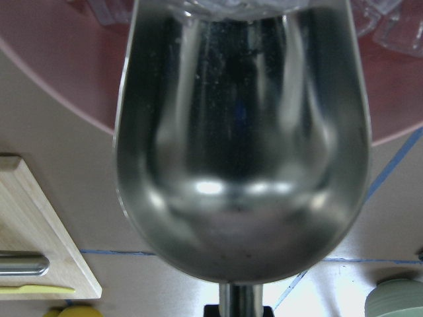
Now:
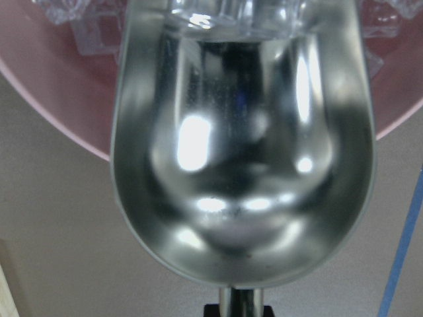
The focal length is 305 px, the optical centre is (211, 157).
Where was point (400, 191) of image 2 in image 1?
[383, 152]
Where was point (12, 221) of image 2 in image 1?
[32, 152]
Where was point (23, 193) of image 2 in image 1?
[40, 131]
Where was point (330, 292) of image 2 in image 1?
hidden
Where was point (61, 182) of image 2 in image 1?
[75, 125]
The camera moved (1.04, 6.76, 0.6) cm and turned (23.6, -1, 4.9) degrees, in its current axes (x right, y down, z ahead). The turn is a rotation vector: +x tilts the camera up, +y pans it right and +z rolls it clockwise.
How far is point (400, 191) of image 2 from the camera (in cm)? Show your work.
Same point in image 1: (383, 152)
Lens distortion: small
Without the rotation = (383, 152) rotated by (-23.6, 1, -4.9) degrees = (408, 268)
Disparity in y = 268 - 191 = 77 px
Pixels from centre = 268 - 157 = 111 px
Depth = (focal length * move down - pixels from centre * move ahead) / disparity = (305 * 6.76 - 111 * 0.6) / 77 = (2061.8 - 66.6) / 77 = 1995.2 / 77 = 25.9 cm
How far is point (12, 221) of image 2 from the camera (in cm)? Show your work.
Same point in image 1: (32, 152)
Lens distortion: small
Without the rotation = (32, 152) rotated by (-23.6, 1, -4.9) degrees = (29, 301)
Disparity in y = 301 - 221 = 80 px
Pixels from centre = 301 - 157 = 144 px
Depth = (focal length * move down - pixels from centre * move ahead) / disparity = (305 * 6.76 - 144 * 0.6) / 80 = (2061.8 - 86.4) / 80 = 1975.4 / 80 = 24.7 cm
